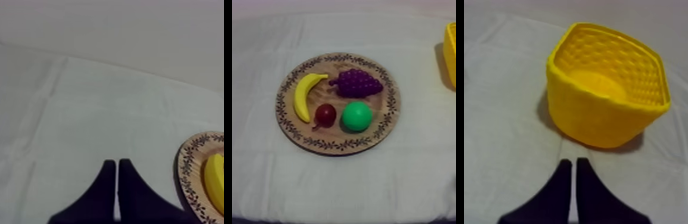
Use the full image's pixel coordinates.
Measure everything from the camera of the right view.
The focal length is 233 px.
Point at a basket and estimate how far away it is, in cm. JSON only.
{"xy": [597, 119], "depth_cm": 29.3}
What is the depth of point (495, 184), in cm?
26.1
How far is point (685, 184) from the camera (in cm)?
34.5
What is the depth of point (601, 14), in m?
0.592
